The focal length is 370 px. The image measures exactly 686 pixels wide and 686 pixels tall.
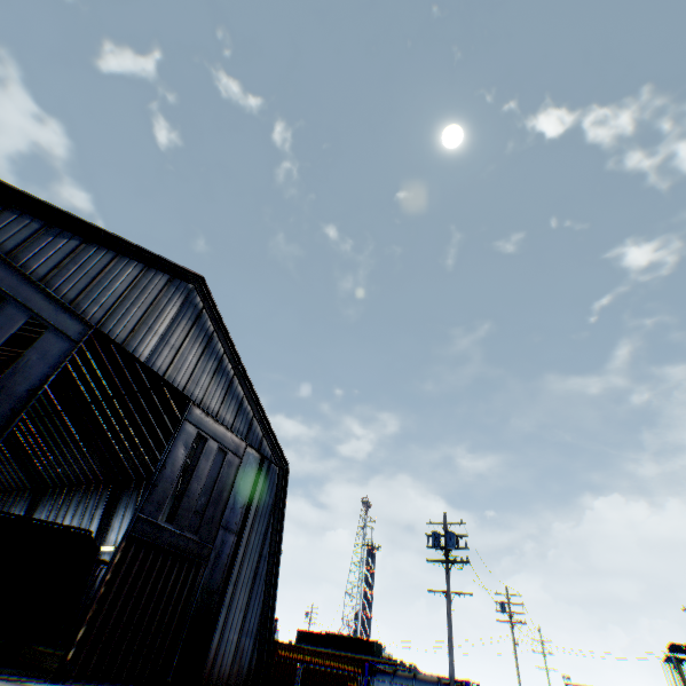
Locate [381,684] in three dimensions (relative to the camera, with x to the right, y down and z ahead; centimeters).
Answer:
(250, 2243, 2471)

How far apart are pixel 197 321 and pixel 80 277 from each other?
239 inches

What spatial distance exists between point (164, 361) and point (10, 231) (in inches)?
300

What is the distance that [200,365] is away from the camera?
19.7 m

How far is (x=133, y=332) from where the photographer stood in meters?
16.7

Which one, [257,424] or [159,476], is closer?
[159,476]

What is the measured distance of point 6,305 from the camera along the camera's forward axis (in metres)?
12.5

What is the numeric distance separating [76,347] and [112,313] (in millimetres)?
2337

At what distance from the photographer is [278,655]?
22.1 meters

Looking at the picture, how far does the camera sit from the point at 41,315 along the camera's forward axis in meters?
13.3

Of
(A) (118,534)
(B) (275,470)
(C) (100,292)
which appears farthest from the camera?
(A) (118,534)

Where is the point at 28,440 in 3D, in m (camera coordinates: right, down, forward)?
(-30.18, 9.29, 34.68)

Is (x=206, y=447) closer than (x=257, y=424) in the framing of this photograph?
Yes

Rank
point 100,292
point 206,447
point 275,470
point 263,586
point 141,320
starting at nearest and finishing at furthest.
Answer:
point 100,292, point 141,320, point 206,447, point 263,586, point 275,470

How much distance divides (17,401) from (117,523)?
73.1 feet

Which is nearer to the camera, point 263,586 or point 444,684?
point 263,586

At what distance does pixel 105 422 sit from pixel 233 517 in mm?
16675

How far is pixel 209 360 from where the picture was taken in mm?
20339

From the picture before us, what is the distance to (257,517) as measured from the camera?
21041 millimetres

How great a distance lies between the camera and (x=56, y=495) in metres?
35.2

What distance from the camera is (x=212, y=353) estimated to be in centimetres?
2066

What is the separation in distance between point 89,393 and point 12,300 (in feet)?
61.4

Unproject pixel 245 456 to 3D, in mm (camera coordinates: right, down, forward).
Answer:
(-5670, 6534, 21212)
